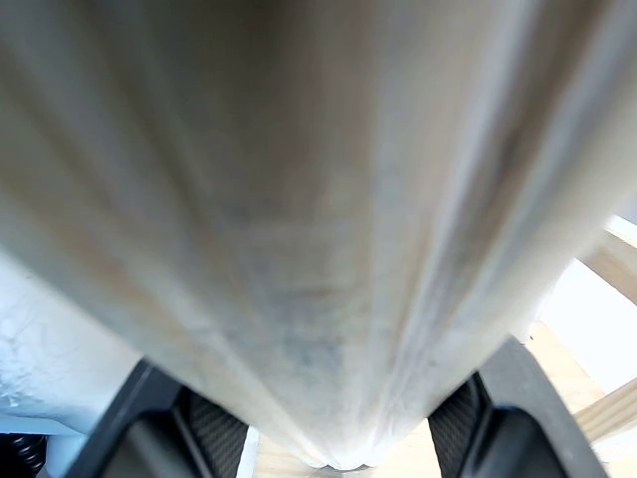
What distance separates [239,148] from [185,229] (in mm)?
15

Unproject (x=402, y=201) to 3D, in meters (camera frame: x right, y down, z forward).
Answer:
(0.010, -0.007, 0.043)

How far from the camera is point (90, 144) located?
39 mm

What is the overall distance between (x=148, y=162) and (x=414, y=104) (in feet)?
0.12

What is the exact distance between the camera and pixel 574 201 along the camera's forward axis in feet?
0.15

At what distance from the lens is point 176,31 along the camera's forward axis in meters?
0.03

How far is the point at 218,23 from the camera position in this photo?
0.112ft

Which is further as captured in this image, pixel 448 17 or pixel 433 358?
pixel 433 358

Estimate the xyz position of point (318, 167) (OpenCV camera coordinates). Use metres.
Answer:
(-0.002, -0.012, 0.041)

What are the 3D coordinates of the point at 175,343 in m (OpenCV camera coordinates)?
(-0.029, 0.017, 0.057)

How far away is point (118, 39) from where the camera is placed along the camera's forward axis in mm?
32

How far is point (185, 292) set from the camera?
5.1 centimetres

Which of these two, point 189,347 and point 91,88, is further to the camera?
point 189,347

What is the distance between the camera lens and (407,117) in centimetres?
3.9

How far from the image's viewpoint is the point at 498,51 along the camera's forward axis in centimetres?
3.6

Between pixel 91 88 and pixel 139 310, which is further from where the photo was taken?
pixel 139 310

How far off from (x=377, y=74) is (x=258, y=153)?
1.8cm

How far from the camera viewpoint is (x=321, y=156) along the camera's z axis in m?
0.04

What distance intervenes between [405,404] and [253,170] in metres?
0.06

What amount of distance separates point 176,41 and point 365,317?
0.151 ft

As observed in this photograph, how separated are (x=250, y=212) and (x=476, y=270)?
37 mm
